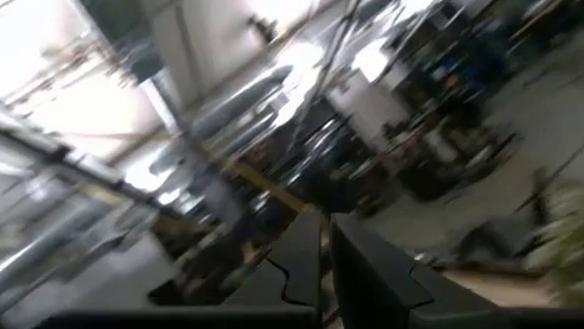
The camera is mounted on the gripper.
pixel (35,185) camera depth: 3.50 m
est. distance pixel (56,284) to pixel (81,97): 1.89 m
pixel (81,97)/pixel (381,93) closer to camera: Pixel (81,97)
